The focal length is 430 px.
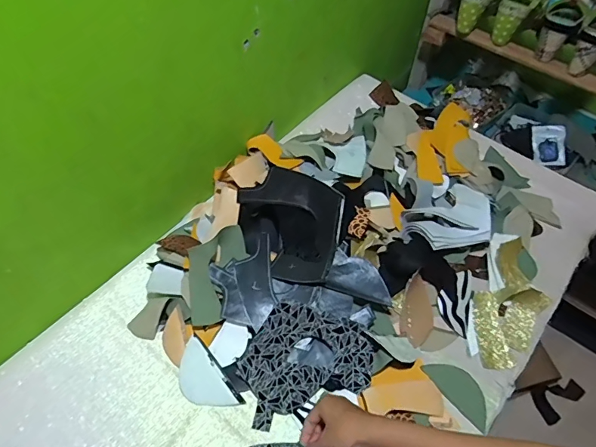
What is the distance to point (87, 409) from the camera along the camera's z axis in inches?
23.96

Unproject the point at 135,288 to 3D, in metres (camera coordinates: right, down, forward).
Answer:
(-0.271, 0.108, 0.712)

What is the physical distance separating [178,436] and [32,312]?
0.288m

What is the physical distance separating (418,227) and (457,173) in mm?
172

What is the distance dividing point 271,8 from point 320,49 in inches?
8.75

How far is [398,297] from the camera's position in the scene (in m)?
0.725

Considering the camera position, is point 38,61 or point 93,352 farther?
point 93,352

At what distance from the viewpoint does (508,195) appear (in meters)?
0.830

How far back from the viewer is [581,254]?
2.623 feet

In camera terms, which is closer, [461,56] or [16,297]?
[16,297]

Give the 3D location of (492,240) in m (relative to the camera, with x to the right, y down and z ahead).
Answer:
(0.350, 0.031, 0.765)

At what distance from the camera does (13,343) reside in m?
0.641

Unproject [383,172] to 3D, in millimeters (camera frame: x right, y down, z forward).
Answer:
(163, -97, 815)

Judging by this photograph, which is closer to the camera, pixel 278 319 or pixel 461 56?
pixel 278 319

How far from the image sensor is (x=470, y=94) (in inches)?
43.61

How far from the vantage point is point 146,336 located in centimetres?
66.9

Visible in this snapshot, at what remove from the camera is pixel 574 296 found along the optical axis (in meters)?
1.281

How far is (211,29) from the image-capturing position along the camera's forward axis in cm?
59.9

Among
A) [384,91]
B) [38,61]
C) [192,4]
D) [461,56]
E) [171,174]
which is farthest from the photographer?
[461,56]

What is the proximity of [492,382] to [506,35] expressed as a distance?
0.716 metres

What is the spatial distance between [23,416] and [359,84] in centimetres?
92.0

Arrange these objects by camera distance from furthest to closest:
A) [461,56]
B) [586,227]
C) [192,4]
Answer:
[461,56] → [586,227] → [192,4]

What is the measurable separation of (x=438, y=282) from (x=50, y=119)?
611mm
